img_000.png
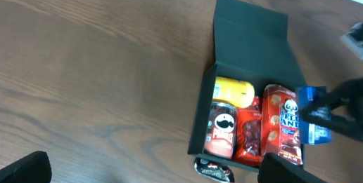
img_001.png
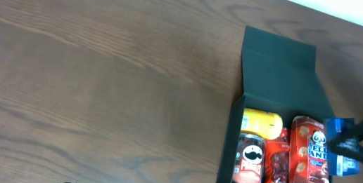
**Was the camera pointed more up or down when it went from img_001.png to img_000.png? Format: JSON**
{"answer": "down"}

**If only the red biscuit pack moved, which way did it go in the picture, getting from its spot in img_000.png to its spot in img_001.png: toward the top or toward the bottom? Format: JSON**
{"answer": "toward the bottom"}

